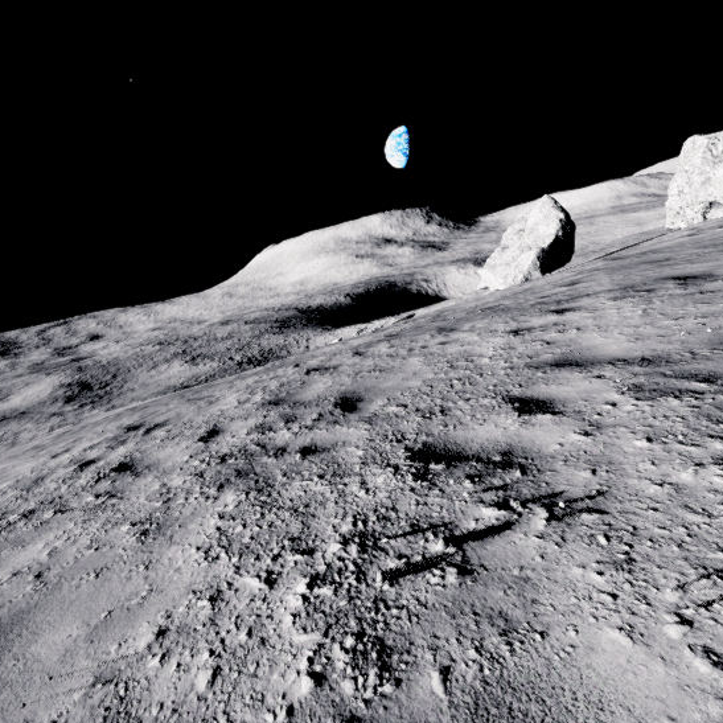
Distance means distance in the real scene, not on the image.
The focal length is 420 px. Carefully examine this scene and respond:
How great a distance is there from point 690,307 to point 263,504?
5.36m

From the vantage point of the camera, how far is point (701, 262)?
781 centimetres

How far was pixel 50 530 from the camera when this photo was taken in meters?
3.86

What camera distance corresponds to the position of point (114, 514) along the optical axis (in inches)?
150

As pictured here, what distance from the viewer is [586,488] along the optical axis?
224cm

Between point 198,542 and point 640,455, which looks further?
point 198,542

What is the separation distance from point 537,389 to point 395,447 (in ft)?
4.84

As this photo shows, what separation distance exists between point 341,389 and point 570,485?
4.18 metres

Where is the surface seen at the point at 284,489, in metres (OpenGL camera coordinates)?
(-0.59, -0.99, -3.32)

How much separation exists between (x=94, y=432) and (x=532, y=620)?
10253 mm

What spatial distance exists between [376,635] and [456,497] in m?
0.99

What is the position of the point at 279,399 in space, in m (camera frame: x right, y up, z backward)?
(-1.28, -0.60, -6.73)

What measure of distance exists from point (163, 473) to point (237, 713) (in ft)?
11.4

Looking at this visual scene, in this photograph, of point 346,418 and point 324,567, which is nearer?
point 324,567

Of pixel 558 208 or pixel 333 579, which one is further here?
pixel 558 208

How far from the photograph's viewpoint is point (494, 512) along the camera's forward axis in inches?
89.2

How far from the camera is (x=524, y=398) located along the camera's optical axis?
3.77 meters

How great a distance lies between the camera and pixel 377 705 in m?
1.43

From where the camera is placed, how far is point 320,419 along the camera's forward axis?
4960 millimetres

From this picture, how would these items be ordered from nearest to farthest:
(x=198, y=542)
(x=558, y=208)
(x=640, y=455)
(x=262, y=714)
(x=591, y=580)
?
(x=262, y=714) < (x=591, y=580) < (x=640, y=455) < (x=198, y=542) < (x=558, y=208)

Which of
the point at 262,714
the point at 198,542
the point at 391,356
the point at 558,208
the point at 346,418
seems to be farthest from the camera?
the point at 558,208

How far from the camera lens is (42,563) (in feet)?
10.6

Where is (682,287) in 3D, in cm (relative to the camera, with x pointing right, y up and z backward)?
(475, 109, -609)
